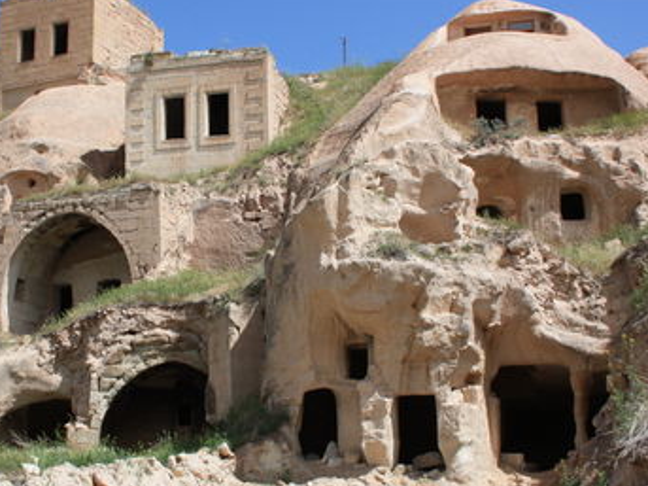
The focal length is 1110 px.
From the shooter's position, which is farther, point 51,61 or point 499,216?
point 51,61

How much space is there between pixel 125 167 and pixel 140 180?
2906mm

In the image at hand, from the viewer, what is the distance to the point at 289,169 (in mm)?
24780

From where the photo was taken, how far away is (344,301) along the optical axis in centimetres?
1682

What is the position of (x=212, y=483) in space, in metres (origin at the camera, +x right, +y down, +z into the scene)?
(-1.63, 3.50, 16.06)

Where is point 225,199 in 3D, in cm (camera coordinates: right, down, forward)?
(-223, -98, 2494)

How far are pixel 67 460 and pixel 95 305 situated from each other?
19.8ft

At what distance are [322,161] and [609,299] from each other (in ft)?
22.7

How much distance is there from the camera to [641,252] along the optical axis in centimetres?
1476

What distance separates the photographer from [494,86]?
2285 centimetres

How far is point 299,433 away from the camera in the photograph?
18.4 m

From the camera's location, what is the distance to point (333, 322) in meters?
17.4

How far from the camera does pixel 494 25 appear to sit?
25974 mm

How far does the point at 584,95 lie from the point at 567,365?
840 cm

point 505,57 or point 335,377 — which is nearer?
point 335,377

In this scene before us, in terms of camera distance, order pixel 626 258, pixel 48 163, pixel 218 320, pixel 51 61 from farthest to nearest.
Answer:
pixel 51 61 → pixel 48 163 → pixel 218 320 → pixel 626 258

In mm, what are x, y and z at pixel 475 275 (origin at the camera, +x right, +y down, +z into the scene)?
(2246, 479, 16667)

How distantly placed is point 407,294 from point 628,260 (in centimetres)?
325

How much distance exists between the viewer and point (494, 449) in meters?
16.4

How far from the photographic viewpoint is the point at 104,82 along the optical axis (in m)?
33.6

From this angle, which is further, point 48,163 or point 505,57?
point 48,163

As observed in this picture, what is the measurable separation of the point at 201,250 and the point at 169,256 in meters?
0.83

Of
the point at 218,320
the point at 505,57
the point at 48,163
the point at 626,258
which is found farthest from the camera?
the point at 48,163
